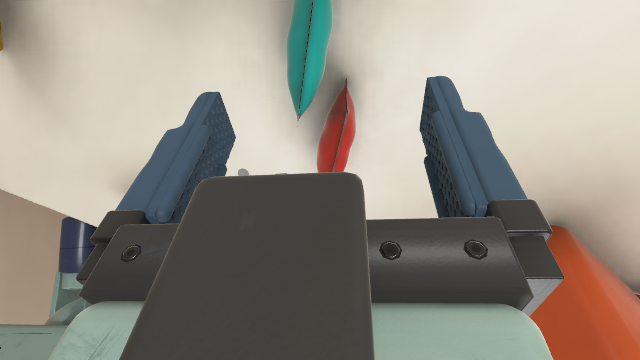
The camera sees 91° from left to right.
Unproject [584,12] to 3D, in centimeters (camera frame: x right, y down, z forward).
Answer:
(13.5, -8.5, 16.1)

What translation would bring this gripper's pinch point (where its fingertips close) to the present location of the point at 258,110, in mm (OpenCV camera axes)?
(-42, -12, 56)

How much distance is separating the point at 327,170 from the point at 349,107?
0.141 ft

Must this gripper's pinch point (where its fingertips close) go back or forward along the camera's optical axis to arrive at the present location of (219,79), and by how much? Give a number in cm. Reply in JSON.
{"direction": "forward", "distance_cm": 4.2}

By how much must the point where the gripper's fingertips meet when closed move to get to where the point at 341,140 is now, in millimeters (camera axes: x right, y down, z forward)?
(10, 13, 14)

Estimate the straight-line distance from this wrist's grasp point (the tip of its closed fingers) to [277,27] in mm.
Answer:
58

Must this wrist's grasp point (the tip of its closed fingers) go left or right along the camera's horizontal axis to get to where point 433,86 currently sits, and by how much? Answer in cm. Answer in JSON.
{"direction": "right", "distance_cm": 4.7}

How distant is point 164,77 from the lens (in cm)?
19.7

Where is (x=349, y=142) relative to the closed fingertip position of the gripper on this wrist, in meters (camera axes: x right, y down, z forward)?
(0.016, 0.012, 0.029)

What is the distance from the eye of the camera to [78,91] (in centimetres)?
20.7

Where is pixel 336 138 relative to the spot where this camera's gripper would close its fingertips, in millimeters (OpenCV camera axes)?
(8, 11, 24)

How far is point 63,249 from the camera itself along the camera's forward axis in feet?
2.246

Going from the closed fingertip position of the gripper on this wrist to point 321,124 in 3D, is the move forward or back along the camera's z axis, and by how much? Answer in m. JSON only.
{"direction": "forward", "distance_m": 0.061}

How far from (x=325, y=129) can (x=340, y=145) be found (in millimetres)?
18

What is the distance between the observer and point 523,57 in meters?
0.178

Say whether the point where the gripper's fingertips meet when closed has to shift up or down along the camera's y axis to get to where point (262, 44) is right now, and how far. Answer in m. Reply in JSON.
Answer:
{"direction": "up", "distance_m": 0.043}

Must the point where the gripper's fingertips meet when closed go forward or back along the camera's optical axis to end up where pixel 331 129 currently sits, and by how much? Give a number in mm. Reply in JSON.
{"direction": "forward", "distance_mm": 24}

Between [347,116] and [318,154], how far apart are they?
4.3 cm

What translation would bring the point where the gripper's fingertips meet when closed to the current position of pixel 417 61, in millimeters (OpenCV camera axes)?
(55, -34, 28)

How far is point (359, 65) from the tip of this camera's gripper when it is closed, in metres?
0.050
